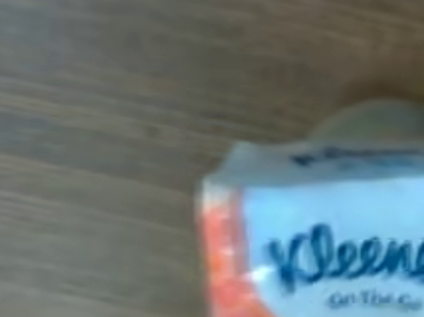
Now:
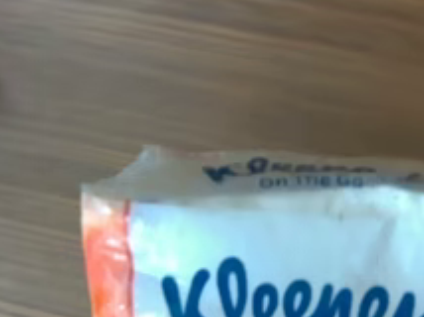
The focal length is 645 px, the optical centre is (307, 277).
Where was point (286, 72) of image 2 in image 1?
[166, 2]
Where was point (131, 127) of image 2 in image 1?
[6, 65]
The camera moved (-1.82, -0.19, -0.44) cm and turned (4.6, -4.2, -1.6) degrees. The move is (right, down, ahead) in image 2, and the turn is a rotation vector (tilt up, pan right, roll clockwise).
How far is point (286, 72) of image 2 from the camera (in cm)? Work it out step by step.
Match in image 1: (166, 2)
Lens distortion: small
Corrected for the turn = (166, 2) rotated by (-4.6, 4.2, 1.6) degrees = (225, 61)
Parallax in x = 225 - 286 = -61 px
Pixels from centre = 225 - 307 = -82 px
Depth = (focal length · move right - pixels from centre · move ahead) / parallax = (645 · (-1.82) - (-82) · (-0.44)) / (-61) = (-1173.9 - 36.08) / (-61) = -1209.98 / (-61) = 19.8 cm
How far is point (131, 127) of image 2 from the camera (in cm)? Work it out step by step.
Match in image 1: (6, 65)
Lens distortion: small
Corrected for the turn = (6, 65) rotated by (-4.6, 4.2, 1.6) degrees = (73, 119)
Parallax in x = 73 - 131 = -58 px
Pixels from centre = 73 - 307 = -234 px
Depth = (focal length · move right - pixels from centre · move ahead) / parallax = (645 · (-1.82) - (-234) · (-0.44)) / (-58) = (-1173.9 - 102.96) / (-58) = -1276.86 / (-58) = 22.0 cm
